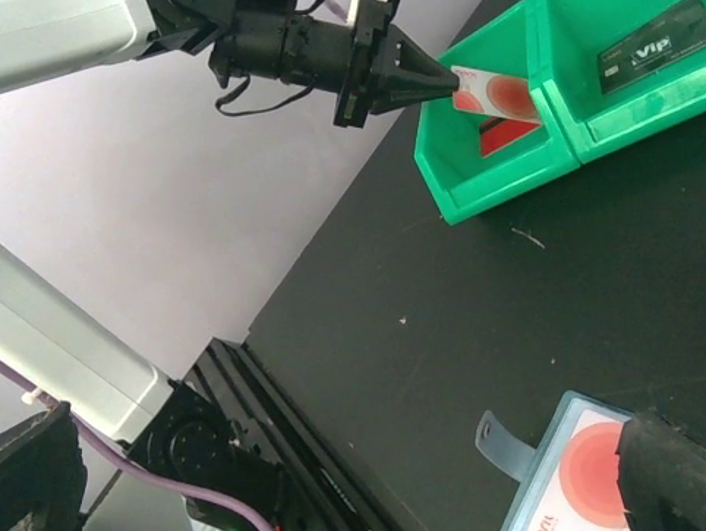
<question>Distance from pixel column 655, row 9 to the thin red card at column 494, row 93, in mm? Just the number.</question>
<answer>152</answer>
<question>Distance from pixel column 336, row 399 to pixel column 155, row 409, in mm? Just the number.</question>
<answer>170</answer>
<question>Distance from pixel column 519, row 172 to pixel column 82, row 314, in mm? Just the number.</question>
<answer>339</answer>
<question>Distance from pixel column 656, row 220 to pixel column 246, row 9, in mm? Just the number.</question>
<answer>349</answer>
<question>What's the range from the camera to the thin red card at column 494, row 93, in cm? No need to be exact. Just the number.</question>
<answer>51</answer>
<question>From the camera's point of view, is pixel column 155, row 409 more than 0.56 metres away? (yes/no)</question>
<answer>No.</answer>
